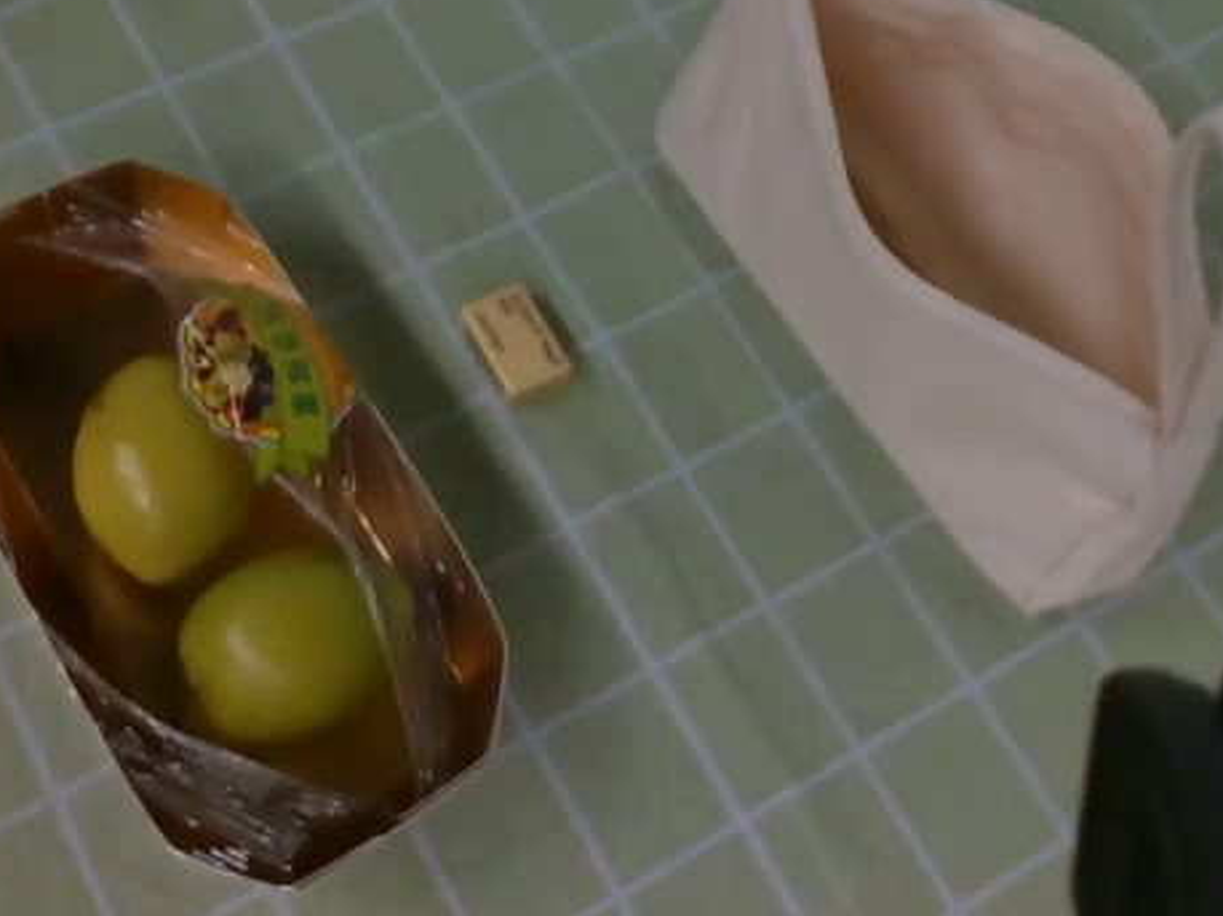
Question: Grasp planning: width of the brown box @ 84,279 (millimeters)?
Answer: 102 millimetres.

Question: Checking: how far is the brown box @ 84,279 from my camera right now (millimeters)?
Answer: 475 millimetres.

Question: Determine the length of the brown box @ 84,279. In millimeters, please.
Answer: 202 millimetres.

